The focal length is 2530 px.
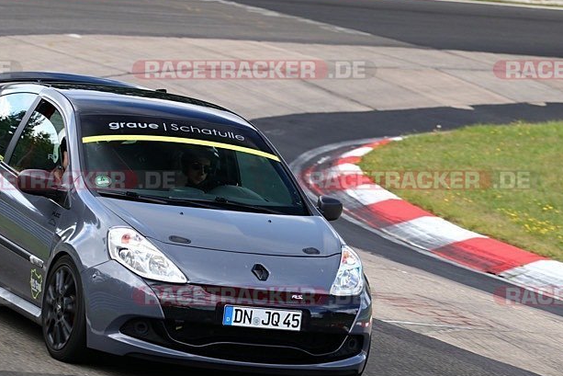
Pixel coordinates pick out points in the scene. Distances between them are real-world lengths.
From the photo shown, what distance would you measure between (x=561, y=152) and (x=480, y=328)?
14.0 metres

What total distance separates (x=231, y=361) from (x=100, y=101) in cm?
315

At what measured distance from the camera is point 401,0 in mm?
58568

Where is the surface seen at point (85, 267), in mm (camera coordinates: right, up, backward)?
(-1037, -424, -13400)

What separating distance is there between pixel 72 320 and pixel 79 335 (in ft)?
0.80

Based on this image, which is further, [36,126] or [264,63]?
[264,63]

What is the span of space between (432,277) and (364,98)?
1872cm

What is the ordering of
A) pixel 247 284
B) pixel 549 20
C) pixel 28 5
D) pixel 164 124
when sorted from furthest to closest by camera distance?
pixel 549 20, pixel 28 5, pixel 164 124, pixel 247 284

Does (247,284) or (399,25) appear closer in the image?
(247,284)

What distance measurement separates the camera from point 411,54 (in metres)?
47.0

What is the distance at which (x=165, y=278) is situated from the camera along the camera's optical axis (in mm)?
13116

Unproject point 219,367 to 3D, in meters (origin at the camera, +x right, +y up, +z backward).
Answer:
(-0.33, -0.94, -13.25)

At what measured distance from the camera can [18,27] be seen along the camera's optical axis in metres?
42.8

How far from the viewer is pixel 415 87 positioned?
139 ft

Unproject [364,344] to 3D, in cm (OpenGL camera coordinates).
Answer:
(46, -87, -1413)

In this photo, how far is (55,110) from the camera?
15.9m

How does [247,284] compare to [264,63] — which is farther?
[264,63]

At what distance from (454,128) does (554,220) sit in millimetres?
11293

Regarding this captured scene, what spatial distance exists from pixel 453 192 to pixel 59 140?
1311 centimetres

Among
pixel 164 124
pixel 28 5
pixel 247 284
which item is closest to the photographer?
pixel 247 284

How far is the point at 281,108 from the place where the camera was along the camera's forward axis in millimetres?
36886

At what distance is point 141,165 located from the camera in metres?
15.0

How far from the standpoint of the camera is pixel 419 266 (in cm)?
2242
